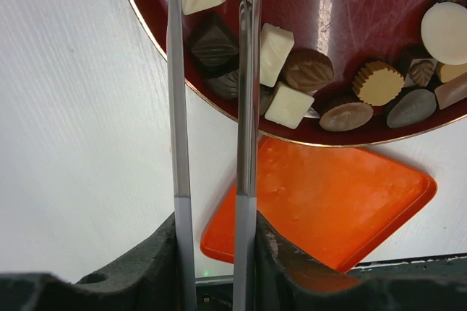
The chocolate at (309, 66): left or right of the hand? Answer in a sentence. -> Aligning the TCP with the chocolate at (309, 66) requires a shift to the right.
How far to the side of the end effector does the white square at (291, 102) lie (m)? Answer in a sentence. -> Measured sideways from the fingers, the position of the white square at (291, 102) is 0.05 m right.
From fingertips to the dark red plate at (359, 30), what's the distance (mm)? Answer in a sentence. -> The straight-line distance between the gripper tips and the dark red plate at (359, 30) is 156 mm.
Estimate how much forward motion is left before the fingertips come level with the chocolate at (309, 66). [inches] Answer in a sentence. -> Along the tool axis, the chocolate at (309, 66) sits beyond the tool tip by 4 in.
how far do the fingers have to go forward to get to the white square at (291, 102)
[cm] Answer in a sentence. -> Counting only the direction the gripper points, the white square at (291, 102) is ahead of the jaw tips by 10 cm.
